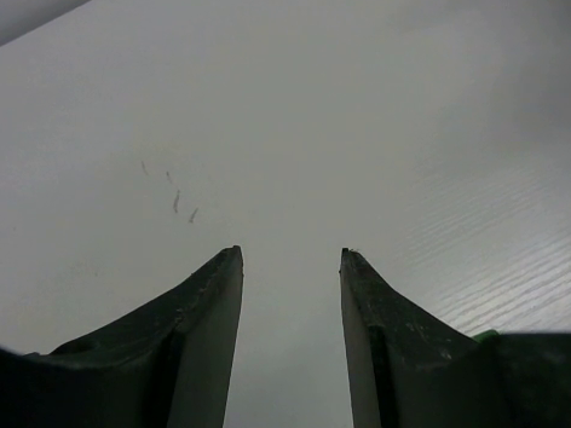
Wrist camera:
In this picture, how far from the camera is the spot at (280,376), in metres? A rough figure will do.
About 0.29 meters
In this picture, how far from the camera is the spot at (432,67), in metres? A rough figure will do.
About 0.33 meters
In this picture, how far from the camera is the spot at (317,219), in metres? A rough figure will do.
About 0.31 meters
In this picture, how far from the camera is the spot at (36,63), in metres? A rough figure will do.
About 0.40 meters
